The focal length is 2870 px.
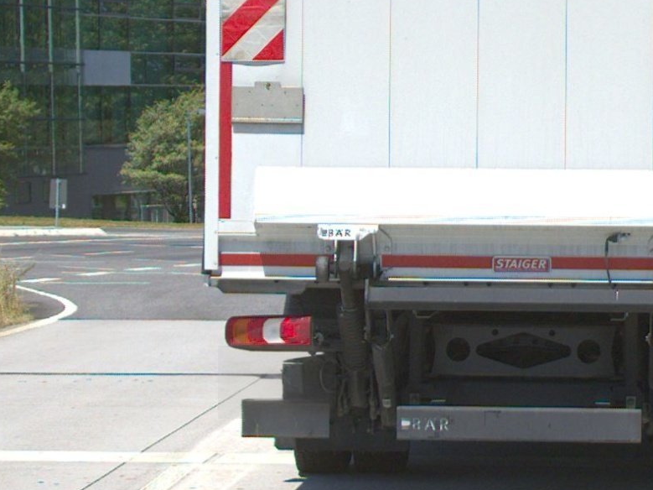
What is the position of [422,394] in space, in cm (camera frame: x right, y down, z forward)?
(39, 60, 1160)

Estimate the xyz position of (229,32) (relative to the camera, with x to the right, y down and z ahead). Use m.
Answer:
(-0.37, -0.80, 10.97)

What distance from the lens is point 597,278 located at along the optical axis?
1115 cm

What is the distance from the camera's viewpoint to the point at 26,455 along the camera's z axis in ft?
50.3

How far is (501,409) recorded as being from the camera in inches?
462

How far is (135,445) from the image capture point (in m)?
16.0

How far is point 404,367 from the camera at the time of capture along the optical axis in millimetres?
13455

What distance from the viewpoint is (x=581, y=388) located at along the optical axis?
11598 mm

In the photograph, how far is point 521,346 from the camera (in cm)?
1163

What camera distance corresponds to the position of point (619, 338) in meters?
11.6

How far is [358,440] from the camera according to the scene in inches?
535

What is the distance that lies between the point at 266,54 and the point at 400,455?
3.01 m

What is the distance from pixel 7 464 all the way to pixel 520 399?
13.4 ft

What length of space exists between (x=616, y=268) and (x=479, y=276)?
54 cm

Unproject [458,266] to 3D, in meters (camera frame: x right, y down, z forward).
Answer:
(0.52, 0.08, 11.25)

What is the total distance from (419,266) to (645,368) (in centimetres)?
122

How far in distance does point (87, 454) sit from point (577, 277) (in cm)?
497

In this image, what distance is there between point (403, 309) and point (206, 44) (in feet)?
9.05
